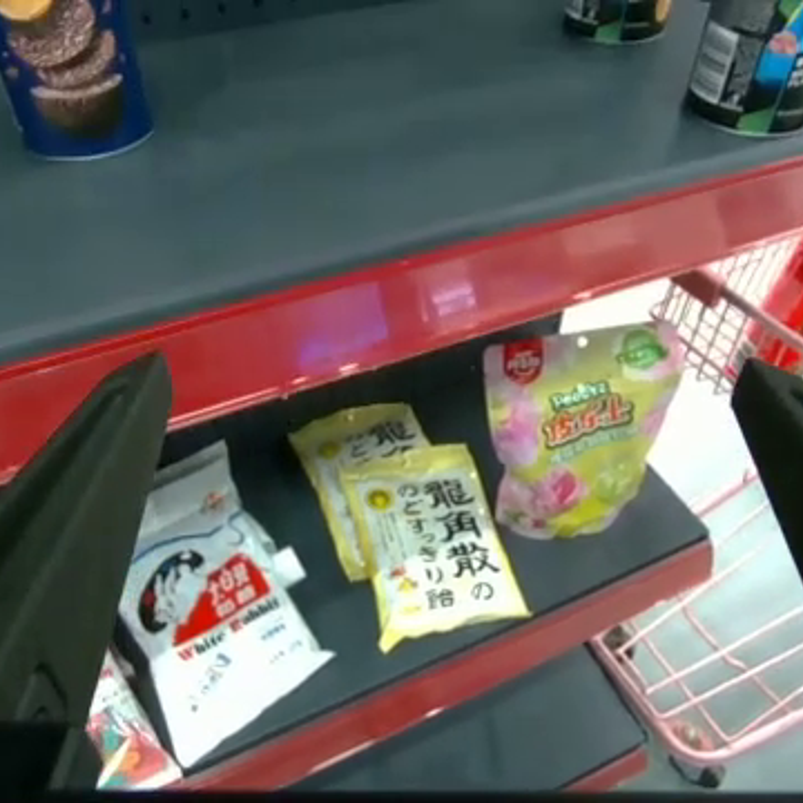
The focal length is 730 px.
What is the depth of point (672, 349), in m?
0.62
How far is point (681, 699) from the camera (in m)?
1.04
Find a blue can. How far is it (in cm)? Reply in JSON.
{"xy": [54, 41], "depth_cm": 32.0}
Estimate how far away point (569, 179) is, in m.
0.33
